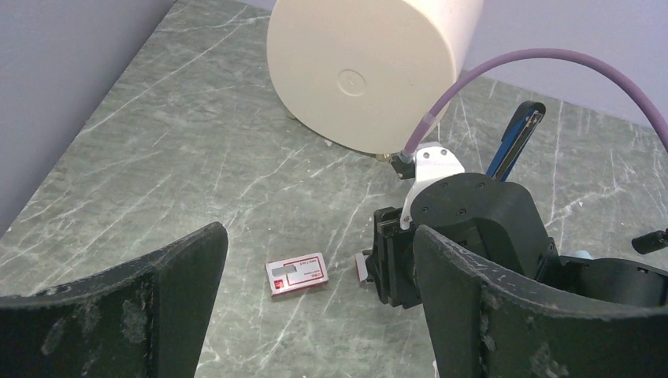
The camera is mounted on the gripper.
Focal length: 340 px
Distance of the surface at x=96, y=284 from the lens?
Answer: By my estimate, the surface at x=96, y=284 is 0.079 m from the camera.
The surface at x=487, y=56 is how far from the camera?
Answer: The estimated depth of the surface at x=487, y=56 from the camera is 0.650 m.
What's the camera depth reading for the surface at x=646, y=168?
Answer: In camera coordinates, the surface at x=646, y=168 has a depth of 0.654 m.
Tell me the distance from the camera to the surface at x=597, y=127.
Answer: The z-distance from the camera to the surface at x=597, y=127 is 0.682 m.
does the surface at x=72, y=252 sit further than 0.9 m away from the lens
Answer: No.
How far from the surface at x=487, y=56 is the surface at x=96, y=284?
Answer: Between the surface at x=96, y=284 and the surface at x=487, y=56, the distance is 0.728 m.
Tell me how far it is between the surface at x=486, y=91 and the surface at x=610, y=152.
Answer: The Euclidean distance from the surface at x=486, y=91 to the surface at x=610, y=152 measures 0.268 m.
